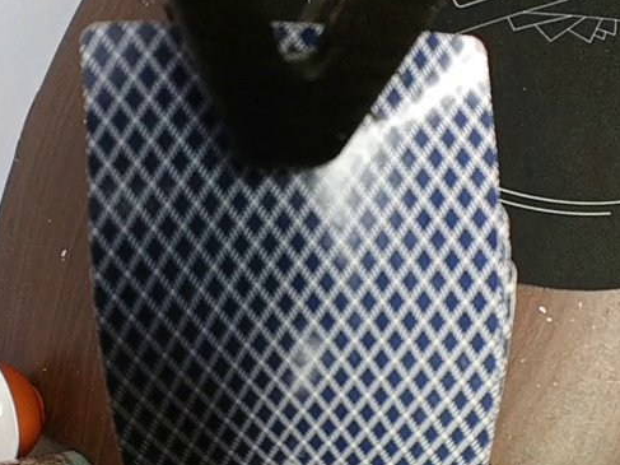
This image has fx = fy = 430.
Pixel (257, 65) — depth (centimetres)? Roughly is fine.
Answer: 5
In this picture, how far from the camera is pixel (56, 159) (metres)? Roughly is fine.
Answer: 0.41
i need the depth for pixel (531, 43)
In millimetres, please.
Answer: 241
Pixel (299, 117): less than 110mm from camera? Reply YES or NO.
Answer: YES
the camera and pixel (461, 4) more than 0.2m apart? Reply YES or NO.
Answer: YES
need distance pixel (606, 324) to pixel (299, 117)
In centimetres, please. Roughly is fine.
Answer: 24
